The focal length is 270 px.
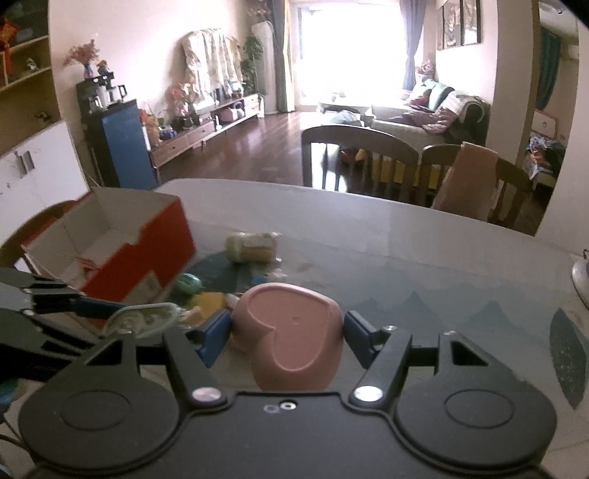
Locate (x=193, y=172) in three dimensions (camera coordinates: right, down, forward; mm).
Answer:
(-984, -829, 2639)

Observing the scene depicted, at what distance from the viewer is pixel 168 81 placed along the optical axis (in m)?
2.563

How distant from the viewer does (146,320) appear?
20.0 cm

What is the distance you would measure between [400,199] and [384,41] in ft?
13.675

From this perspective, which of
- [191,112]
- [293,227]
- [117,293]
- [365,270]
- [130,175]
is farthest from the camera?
[191,112]

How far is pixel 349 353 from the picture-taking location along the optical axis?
11.71 inches

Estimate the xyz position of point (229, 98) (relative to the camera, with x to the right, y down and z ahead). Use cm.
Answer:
(-87.3, -227.5, 354.2)

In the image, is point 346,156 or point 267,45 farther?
point 267,45

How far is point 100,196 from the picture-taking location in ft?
1.553

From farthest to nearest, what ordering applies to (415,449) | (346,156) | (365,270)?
(346,156) → (365,270) → (415,449)

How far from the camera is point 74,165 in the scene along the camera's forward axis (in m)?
1.508

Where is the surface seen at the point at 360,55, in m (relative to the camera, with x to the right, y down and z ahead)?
(1.184, -3.249, 3.562)

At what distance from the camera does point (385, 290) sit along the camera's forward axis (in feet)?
1.201

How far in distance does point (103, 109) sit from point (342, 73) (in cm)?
375.4

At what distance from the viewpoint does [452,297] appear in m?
0.343

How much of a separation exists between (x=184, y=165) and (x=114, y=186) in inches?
37.82

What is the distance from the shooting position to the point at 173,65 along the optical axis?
8.227ft

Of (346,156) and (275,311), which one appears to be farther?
(346,156)

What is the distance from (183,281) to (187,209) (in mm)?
243

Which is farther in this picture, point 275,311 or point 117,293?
point 117,293

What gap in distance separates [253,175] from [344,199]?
2.060 metres

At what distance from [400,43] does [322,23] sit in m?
1.347

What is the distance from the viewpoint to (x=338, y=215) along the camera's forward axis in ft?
1.677
